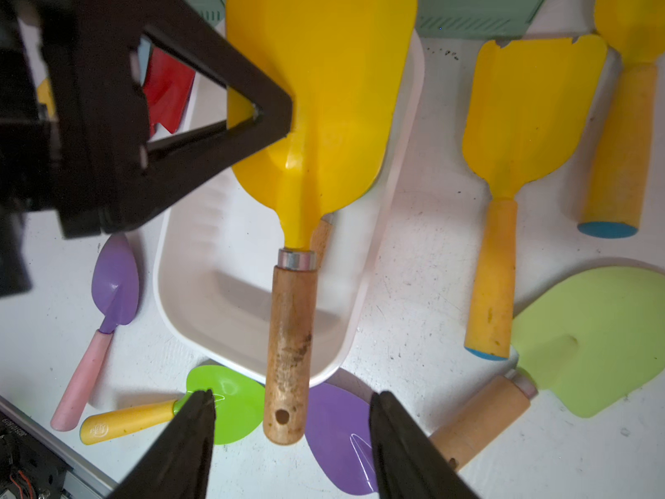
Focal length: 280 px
Tell me the distance between the camera and the storage box at x=213, y=301.
a: 73.2 centimeters b: 43.4 centimeters c: 15.3 centimeters d: 25.8 centimeters
-> d
Hey, which is nearer the camera, the spot at x=478, y=82 or the yellow shovel at x=322, y=107?
a: the yellow shovel at x=322, y=107 b: the spot at x=478, y=82
-> a
How far off is the spot at x=370, y=141 from whoever took this picture?
a: 7.1 centimeters b: 13.2 centimeters
-> b
Q: distance between the storage box at x=213, y=301 and the yellow shovel at x=322, y=107?
a: 36.4 centimeters b: 65.4 centimeters c: 20.3 centimeters d: 11.3 centimeters
-> c
Find the distance between the spot at x=291, y=211 and the camera.
a: 27.1 centimeters b: 13.2 centimeters
-> b
distance camera the spot at x=55, y=396
a: 5.1 centimeters b: 9.3 centimeters c: 16.9 centimeters d: 30.7 centimeters
-> d
